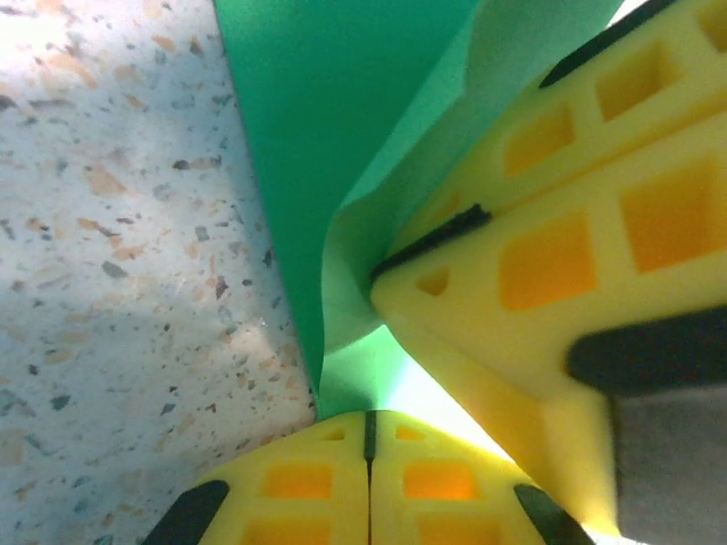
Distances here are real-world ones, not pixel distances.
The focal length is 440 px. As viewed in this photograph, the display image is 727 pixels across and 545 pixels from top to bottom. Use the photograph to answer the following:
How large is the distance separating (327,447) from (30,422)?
0.137 feet

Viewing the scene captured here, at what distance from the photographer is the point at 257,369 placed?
0.077 m

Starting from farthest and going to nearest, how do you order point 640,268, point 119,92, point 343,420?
point 343,420 → point 119,92 → point 640,268

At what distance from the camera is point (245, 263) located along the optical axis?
0.072 m

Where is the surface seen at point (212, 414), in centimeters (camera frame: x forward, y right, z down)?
(7.3, -2.5, 2.4)

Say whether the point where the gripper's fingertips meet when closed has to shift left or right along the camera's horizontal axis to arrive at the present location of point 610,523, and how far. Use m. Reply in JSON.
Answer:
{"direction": "right", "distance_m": 0.026}

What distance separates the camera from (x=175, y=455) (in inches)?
2.78

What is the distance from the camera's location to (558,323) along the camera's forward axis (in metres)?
0.037

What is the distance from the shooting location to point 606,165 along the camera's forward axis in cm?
4.4

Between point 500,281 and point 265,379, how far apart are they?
0.049 m

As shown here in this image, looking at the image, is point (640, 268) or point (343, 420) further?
point (343, 420)

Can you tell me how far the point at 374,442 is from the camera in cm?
7.4

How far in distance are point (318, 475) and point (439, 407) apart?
0.046m

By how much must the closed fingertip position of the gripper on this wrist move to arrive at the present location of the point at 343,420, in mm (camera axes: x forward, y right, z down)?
(-10, -5, -6)

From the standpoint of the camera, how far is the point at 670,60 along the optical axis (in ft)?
0.155

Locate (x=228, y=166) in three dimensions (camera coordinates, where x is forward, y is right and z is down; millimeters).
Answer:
(68, -21, -16)

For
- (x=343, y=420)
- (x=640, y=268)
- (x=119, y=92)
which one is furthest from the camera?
(x=343, y=420)

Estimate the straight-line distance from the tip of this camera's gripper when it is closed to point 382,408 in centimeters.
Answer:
0.6

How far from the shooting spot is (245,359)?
7.5 cm

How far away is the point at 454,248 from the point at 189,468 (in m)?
0.056

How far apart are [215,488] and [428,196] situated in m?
0.052

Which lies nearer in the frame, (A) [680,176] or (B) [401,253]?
(A) [680,176]

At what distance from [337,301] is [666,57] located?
0.052 meters

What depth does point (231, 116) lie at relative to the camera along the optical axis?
66 millimetres

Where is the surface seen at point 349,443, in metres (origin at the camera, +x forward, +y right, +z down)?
(0.074, -0.002, 0.029)

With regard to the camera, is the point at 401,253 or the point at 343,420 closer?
the point at 401,253
